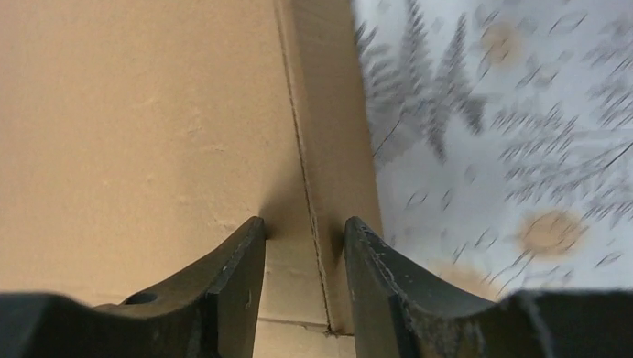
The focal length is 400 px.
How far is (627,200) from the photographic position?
5.95 inches

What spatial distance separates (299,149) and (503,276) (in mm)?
111

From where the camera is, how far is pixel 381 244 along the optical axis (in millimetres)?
111

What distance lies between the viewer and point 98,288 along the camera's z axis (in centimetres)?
20.0

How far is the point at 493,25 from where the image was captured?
0.523 ft

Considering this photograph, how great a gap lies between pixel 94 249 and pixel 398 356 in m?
0.184

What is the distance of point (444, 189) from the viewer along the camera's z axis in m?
0.180

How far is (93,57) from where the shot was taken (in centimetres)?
17.6

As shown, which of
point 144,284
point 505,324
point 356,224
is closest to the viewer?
point 505,324

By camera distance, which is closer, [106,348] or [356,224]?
[106,348]

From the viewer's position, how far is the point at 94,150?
0.185m

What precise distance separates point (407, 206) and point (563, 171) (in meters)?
0.065

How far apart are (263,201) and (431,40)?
100mm

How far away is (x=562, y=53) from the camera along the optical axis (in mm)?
151

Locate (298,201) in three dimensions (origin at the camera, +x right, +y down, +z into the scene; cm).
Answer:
(-0.7, 0.8, 13.9)

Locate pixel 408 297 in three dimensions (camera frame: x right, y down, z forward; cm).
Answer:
(1.7, 2.2, 7.3)

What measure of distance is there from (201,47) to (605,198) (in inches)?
6.50

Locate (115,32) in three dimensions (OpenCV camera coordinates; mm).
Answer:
(-87, -63, 167)

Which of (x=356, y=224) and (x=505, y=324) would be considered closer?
(x=505, y=324)

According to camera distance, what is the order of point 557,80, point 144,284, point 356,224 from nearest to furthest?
point 356,224 < point 557,80 < point 144,284

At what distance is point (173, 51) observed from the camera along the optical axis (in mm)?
154

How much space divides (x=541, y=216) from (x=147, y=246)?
172 mm

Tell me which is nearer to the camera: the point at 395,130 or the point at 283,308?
the point at 283,308
